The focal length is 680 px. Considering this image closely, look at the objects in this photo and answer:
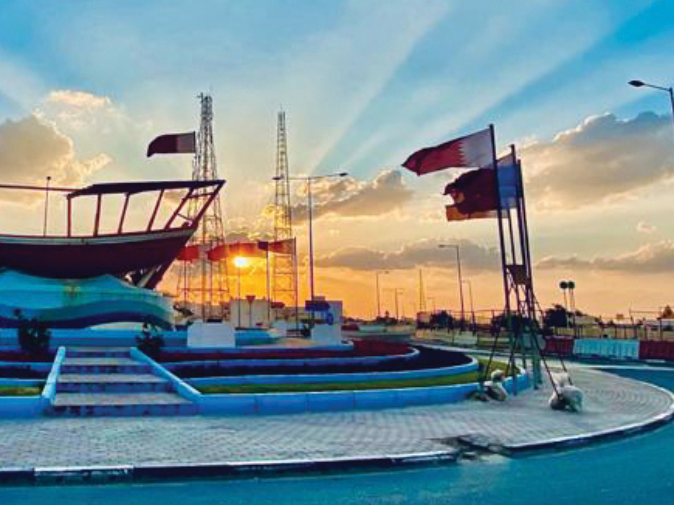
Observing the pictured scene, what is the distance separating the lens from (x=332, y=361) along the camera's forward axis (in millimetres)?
20231

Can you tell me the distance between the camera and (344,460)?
9.83m

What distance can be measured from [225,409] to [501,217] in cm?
1095

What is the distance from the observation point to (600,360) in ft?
131

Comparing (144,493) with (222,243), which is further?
(222,243)

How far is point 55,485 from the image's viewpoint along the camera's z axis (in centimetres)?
801

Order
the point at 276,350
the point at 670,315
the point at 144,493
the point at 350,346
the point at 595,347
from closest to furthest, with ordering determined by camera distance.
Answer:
1. the point at 144,493
2. the point at 276,350
3. the point at 350,346
4. the point at 595,347
5. the point at 670,315

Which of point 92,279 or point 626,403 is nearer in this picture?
point 626,403

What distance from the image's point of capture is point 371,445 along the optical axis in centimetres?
1117

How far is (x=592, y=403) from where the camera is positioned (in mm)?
18035

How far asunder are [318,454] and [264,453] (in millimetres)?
767

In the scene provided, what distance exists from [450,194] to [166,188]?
49.8ft

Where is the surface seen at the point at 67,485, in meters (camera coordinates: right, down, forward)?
(-3.28, 2.84, 8.05)

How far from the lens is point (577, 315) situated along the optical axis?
291 feet

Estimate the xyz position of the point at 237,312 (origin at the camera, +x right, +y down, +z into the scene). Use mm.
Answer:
(-6338, 3682, 42251)

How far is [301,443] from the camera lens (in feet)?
36.3

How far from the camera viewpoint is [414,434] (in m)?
12.4

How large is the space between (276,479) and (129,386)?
27.2 feet

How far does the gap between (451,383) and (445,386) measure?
1128mm

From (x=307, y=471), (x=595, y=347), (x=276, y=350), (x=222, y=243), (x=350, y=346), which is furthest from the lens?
(x=222, y=243)

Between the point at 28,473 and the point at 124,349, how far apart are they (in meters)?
13.9

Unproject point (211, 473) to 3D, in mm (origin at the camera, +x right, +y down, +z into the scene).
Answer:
(-1678, 2833, 8962)

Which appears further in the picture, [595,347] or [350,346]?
[595,347]
